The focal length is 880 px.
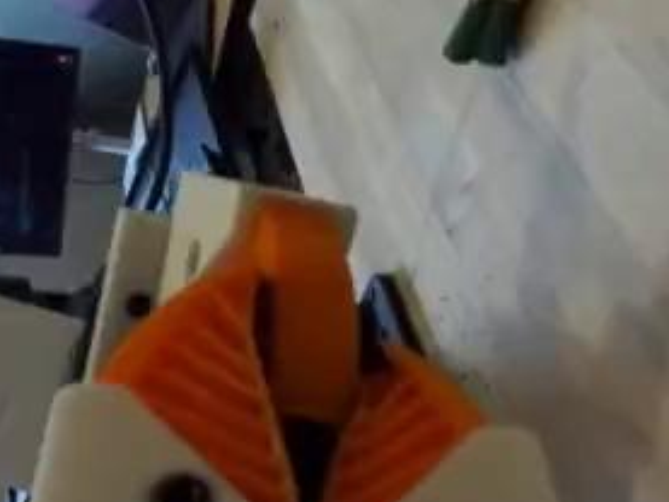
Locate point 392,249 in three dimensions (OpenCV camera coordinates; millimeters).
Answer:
(34, -1, 527)

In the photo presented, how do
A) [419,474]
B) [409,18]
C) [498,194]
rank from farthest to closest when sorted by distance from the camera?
[409,18] > [498,194] > [419,474]

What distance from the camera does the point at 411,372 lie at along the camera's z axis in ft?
0.573

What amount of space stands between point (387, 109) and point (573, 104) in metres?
0.193

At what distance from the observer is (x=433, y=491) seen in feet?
0.493

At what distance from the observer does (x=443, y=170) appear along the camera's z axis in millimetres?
475

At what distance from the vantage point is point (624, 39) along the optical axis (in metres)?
0.344

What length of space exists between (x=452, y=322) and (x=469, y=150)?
8.7 cm

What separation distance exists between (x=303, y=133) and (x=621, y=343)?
41.3 centimetres

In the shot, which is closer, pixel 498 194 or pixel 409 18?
pixel 498 194

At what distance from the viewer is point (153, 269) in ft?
0.827

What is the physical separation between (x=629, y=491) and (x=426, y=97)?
10.03 inches

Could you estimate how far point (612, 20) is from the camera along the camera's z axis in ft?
1.151

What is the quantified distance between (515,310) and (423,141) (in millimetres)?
137

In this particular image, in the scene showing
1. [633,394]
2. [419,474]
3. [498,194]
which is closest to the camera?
[419,474]

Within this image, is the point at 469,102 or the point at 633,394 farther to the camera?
the point at 469,102

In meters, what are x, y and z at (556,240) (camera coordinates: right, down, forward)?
(0.092, -0.004, 0.374)

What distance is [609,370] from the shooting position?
0.336m

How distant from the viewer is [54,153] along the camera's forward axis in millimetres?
1834

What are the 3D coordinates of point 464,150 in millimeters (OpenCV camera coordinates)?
(66, -51, 453)

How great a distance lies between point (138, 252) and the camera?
9.97 inches

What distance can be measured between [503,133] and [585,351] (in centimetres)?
11.8

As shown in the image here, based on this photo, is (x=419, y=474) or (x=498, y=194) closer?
(x=419, y=474)
